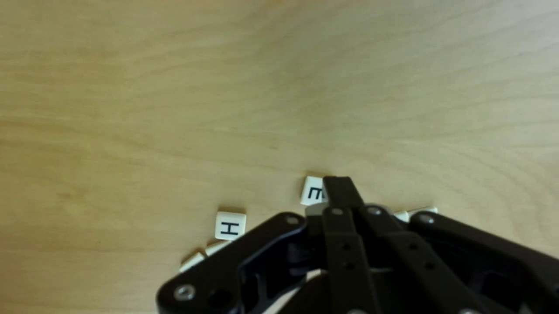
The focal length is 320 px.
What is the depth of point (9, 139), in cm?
18.2
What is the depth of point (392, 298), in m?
0.085
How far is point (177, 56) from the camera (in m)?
0.169
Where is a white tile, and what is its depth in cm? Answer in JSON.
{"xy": [229, 220], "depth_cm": 20.3}
